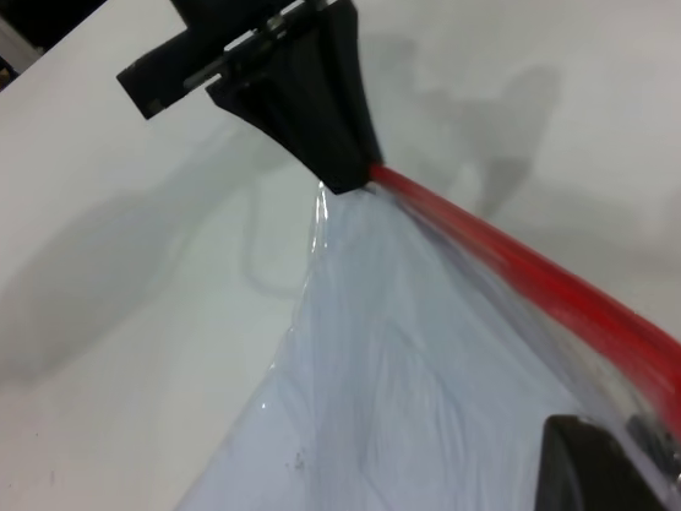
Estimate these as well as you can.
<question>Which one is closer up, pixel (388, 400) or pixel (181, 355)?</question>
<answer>Pixel (388, 400)</answer>
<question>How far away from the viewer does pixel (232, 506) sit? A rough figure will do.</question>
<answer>337 mm</answer>
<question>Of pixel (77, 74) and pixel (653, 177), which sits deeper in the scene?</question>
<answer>Pixel (77, 74)</answer>
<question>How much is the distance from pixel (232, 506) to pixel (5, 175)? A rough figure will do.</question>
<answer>349 mm</answer>
